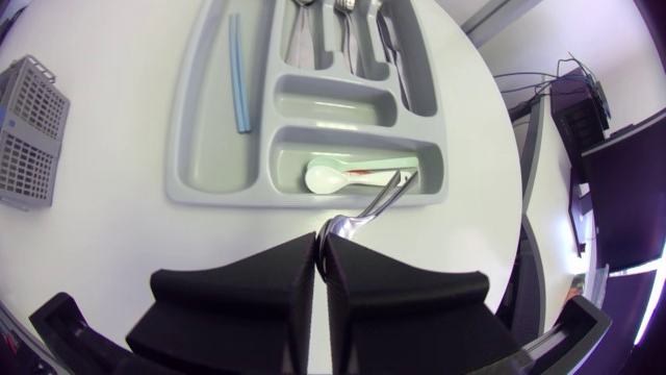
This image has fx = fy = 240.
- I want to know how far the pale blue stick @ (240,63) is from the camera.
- About 235 millimeters from the camera.
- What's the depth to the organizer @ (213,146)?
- 215 millimeters.
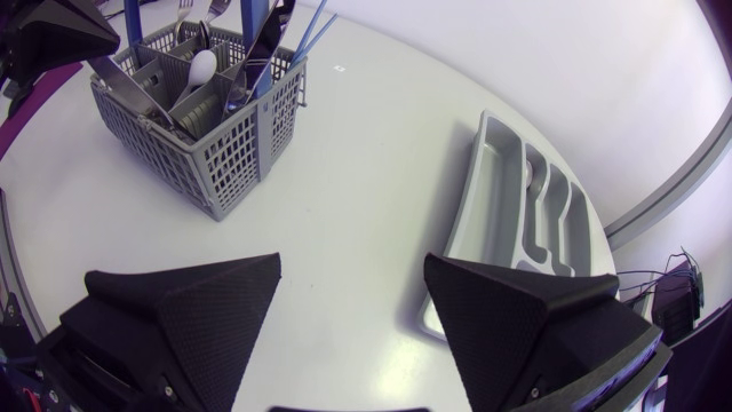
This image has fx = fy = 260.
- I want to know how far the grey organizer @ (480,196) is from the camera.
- About 351 millimeters from the camera.
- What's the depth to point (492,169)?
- 392 millimeters.
